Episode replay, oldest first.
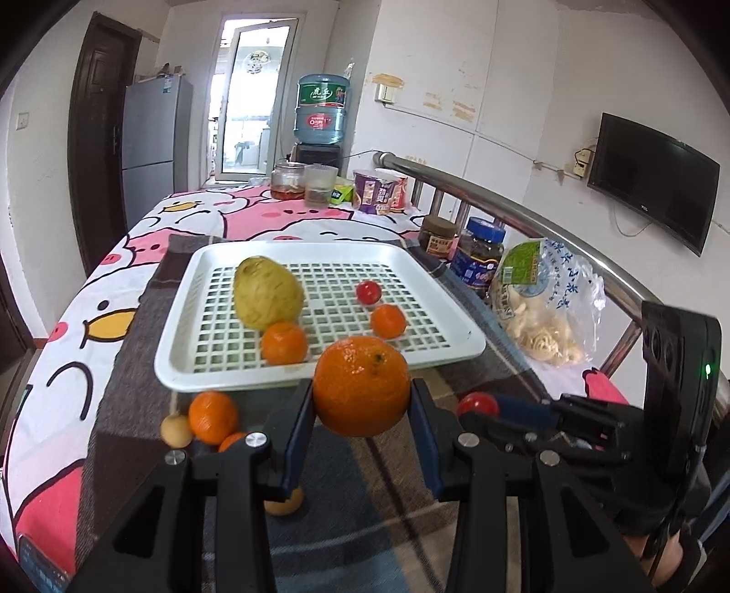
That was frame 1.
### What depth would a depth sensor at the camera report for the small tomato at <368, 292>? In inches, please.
About 13.0 inches

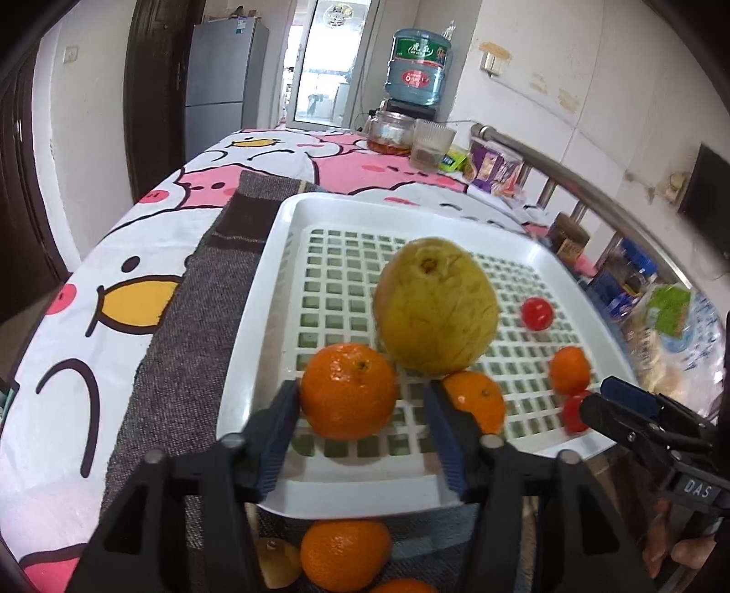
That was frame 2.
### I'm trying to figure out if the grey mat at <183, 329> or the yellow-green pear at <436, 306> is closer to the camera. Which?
The yellow-green pear

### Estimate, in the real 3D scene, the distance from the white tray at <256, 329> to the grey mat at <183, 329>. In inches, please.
About 2.8 inches

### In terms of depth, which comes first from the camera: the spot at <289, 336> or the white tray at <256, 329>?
The white tray at <256, 329>

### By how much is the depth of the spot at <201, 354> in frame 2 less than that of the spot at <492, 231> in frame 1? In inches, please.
8.8 inches

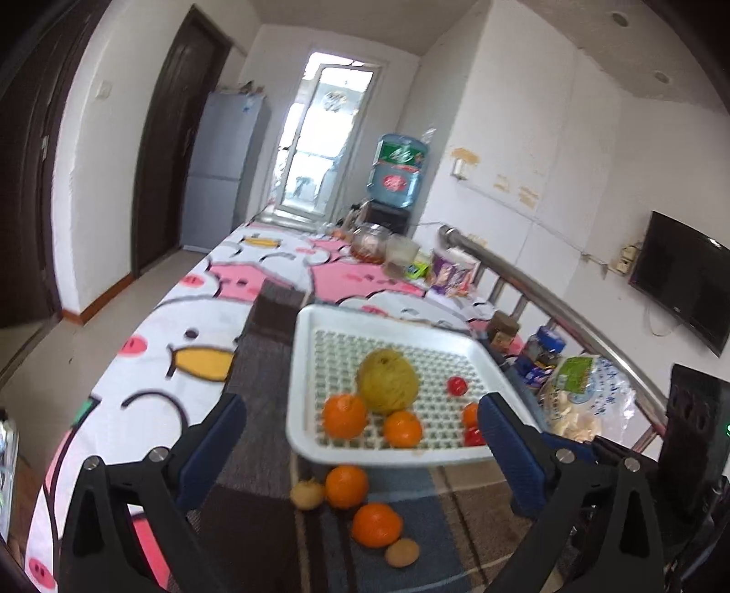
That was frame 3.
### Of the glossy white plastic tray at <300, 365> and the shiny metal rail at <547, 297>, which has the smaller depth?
The glossy white plastic tray

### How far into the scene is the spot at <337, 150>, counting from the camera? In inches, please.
About 110.2 inches

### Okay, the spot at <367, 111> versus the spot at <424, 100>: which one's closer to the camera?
The spot at <424, 100>

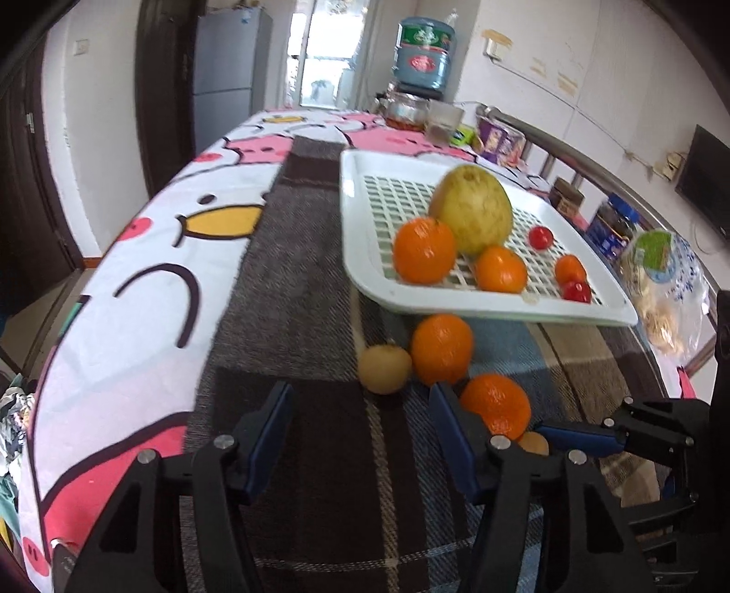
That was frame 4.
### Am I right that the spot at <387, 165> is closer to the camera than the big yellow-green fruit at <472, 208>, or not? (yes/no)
No

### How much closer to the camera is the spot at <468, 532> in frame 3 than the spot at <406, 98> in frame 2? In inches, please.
30.0 inches

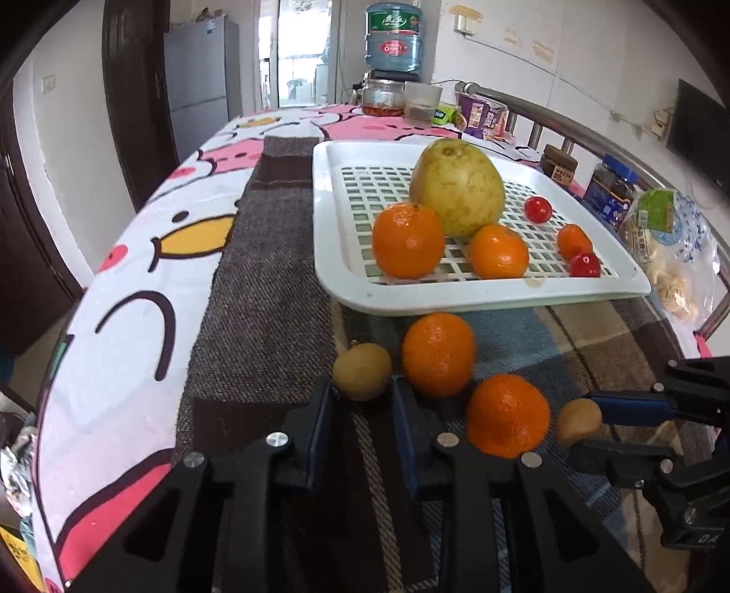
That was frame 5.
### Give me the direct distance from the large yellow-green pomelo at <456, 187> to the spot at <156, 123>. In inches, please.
About 97.0 inches

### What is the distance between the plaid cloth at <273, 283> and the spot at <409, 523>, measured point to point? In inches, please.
About 6.0 inches

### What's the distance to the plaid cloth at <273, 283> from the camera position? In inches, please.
About 6.7 inches

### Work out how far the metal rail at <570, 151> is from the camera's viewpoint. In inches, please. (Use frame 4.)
About 20.4 inches

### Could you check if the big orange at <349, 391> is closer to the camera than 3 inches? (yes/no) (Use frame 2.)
No

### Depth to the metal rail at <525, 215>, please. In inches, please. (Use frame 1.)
About 20.1 inches

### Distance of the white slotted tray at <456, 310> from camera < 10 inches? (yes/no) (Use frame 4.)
Yes

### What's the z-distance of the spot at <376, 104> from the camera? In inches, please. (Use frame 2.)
About 81.9 inches

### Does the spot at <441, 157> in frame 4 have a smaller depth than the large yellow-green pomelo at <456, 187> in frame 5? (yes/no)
No

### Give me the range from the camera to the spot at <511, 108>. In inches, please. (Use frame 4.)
About 35.7 inches

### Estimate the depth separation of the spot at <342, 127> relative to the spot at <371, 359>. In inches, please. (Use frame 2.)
About 91.6 inches

